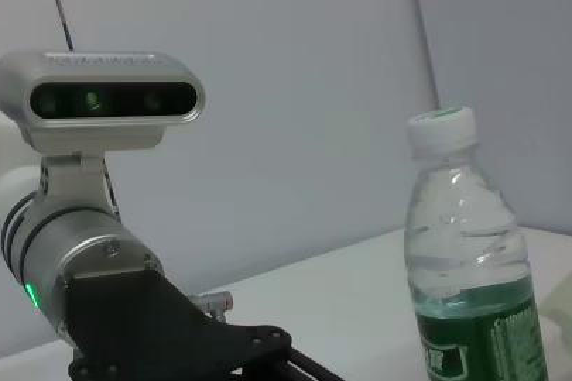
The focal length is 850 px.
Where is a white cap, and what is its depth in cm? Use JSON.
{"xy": [447, 131], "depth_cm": 40.7}
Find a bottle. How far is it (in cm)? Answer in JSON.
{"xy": [465, 246], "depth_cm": 41.2}
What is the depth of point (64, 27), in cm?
80.7
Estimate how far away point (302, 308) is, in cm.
74.8
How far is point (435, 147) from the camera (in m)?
0.410
